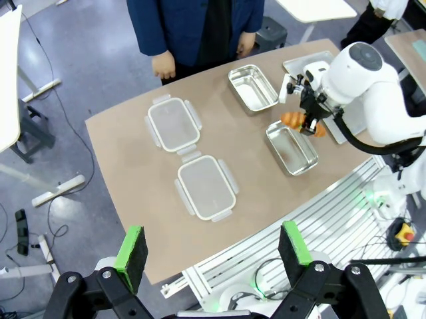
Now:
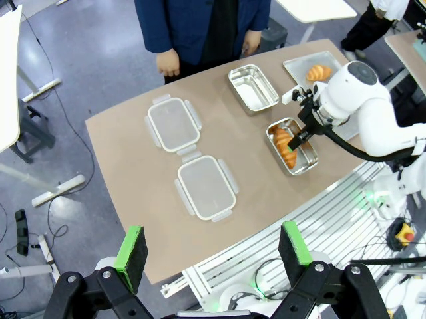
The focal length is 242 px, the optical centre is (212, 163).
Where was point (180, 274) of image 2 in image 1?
[180, 274]
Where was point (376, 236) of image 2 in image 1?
[376, 236]
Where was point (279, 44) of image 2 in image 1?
[279, 44]
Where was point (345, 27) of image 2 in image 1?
[345, 27]
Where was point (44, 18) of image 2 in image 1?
[44, 18]
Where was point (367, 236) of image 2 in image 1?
[367, 236]
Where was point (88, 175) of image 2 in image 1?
[88, 175]
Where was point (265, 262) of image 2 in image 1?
[265, 262]
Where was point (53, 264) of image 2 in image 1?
[53, 264]
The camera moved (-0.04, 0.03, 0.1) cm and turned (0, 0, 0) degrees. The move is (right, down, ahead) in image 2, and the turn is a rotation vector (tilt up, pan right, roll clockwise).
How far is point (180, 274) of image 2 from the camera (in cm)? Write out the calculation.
Match in image 1: (180, 274)
Lens distortion: too large to triangulate
Depth ≈ 140.3 cm
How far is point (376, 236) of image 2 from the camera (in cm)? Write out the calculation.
Match in image 1: (376, 236)
Lens distortion: too large to triangulate
Depth ≈ 87.8 cm
